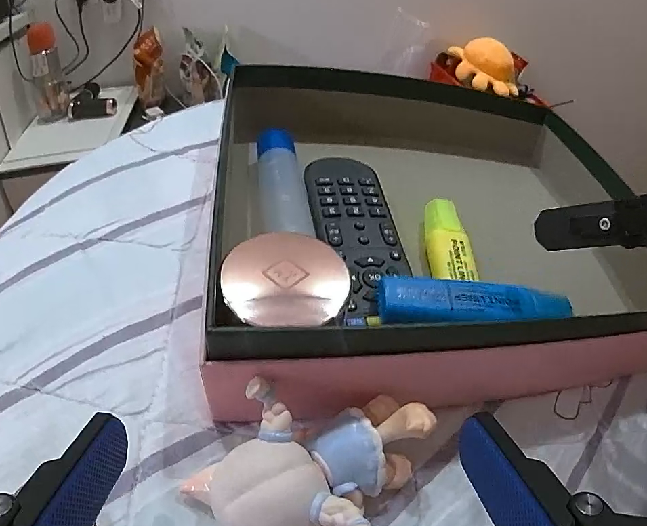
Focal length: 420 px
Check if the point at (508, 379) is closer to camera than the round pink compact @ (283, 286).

No

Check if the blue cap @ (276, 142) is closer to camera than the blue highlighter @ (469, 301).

No

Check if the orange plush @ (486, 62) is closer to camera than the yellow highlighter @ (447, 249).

No

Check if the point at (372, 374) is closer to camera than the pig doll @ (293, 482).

No

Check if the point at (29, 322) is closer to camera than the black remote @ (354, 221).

Yes

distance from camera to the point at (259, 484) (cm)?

10.7

